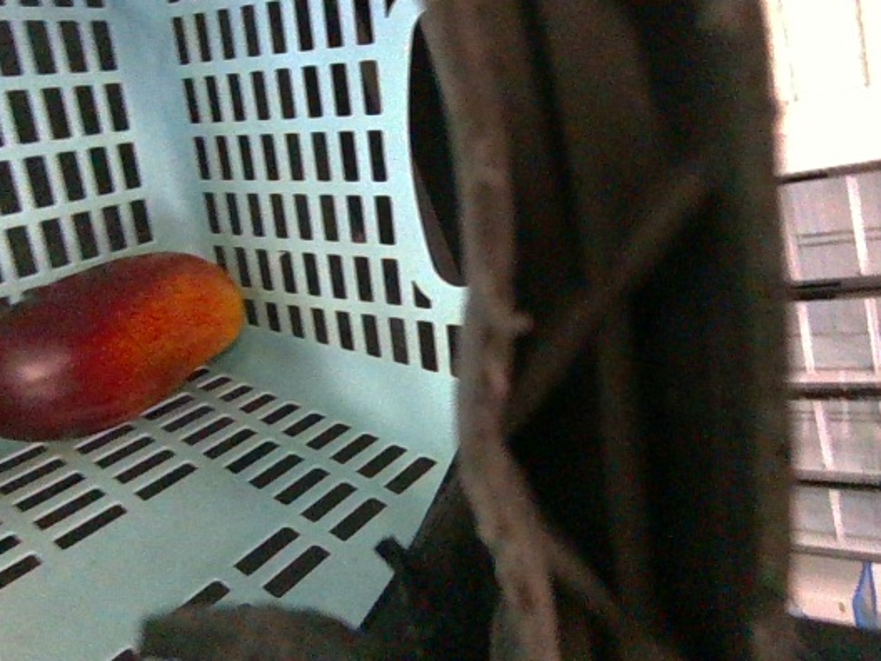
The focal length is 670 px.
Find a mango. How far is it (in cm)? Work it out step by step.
Position in the image: (104, 343)
Edge pixels: (76, 273), (132, 418)
Apparent size = sqrt((132 - 76)^2 + (418 - 273)^2) = 155 px
Physical size: about 6.8 cm
Distance from the camera = focal length * physical size / apparent size = 670 * 6.8 / 155 = 29.4 cm
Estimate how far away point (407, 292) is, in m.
0.28
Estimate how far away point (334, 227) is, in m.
0.29
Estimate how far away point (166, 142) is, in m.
0.32
